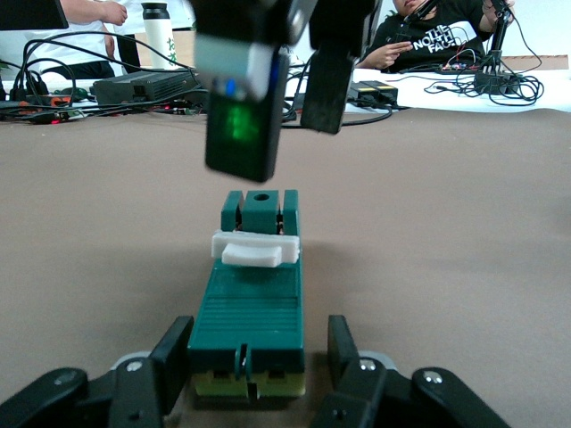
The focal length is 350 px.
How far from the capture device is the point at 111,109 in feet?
2.03

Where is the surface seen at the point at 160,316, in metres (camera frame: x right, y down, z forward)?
(-0.067, 0.052, 0.181)

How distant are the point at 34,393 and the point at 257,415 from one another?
74 mm

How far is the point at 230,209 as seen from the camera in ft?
0.60

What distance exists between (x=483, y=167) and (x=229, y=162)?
1.043ft

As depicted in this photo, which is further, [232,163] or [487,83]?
[487,83]

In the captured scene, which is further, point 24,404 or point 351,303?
point 351,303

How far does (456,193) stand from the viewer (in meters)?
0.30

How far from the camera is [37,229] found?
26.5 cm

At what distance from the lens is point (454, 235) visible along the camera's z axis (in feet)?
0.80

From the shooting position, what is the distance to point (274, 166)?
0.14m

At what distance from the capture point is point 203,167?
37.7cm

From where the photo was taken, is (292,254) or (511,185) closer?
(292,254)

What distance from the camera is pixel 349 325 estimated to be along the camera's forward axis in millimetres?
172

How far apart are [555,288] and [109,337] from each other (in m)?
0.24

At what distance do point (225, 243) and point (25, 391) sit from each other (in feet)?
0.27

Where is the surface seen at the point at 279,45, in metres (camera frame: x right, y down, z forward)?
(-0.003, -0.058, 0.116)

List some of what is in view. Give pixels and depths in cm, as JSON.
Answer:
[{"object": "load switch", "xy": [250, 307], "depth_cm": 14.3}]
